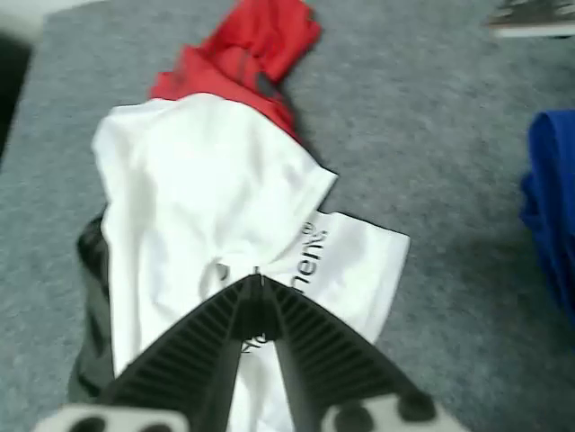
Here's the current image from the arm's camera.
### What's the distance from my viewpoint to the white shirt located at (207, 188)?
Options: 5.7 in | 27.1 in | 2.6 in | 12.4 in
12.4 in

### How far does the spot at (293, 60) lie from the point of view of this shot?
Options: 28.0 in | 51.7 in | 95.4 in | 15.2 in
15.2 in

### What depth does the camera see the spot at (496, 373) at?
Options: 22.3 in | 10.2 in | 4.7 in | 48.9 in
10.2 in

